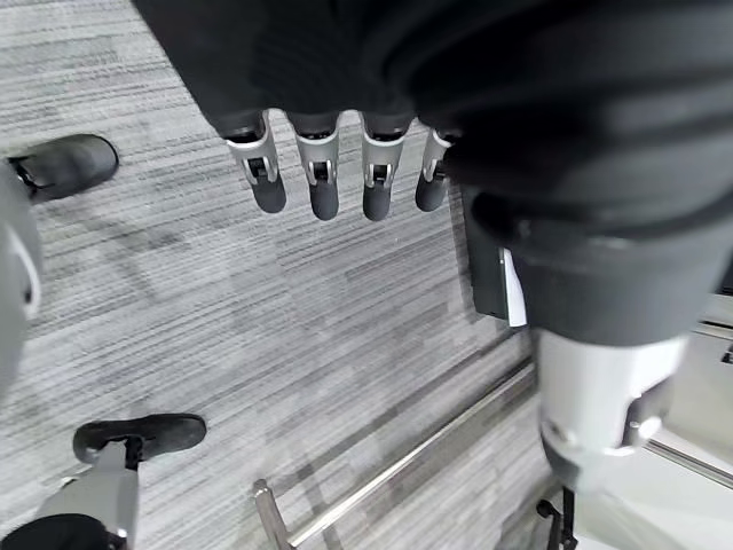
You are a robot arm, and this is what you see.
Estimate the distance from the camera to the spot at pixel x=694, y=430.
~95.3 cm
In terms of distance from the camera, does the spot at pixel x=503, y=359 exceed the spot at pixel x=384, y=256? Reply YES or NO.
YES
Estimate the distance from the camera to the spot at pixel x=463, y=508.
~107.2 cm
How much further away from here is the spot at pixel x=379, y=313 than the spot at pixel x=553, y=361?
~69.2 cm
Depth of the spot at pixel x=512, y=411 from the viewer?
~109.3 cm
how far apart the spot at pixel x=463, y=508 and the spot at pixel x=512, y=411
~32.0 cm
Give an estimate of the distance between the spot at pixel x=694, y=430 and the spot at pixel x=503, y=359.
~52.4 cm
